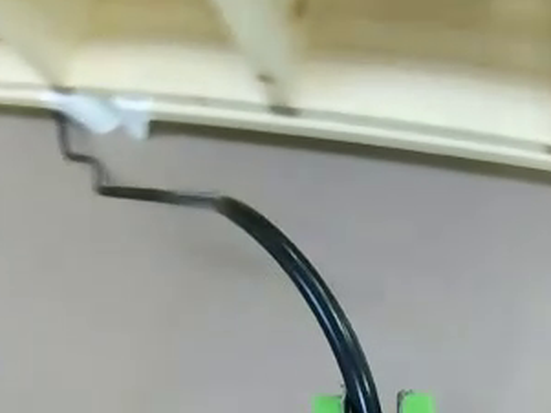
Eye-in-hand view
I'd like the distance from the camera to the spot at (467, 2). 44.2 centimeters
Pick the farther one: the spot at (52, 335) or the spot at (528, 276). the spot at (52, 335)
I wonder if the spot at (229, 125) is further away from the camera than the spot at (271, 57). Write 1 for yes and 0 for no. 1
What's the range from the camera to the spot at (270, 355)? 46.5 centimeters
How far is the spot at (421, 344) from me, looking through this camera? 44.2 centimeters
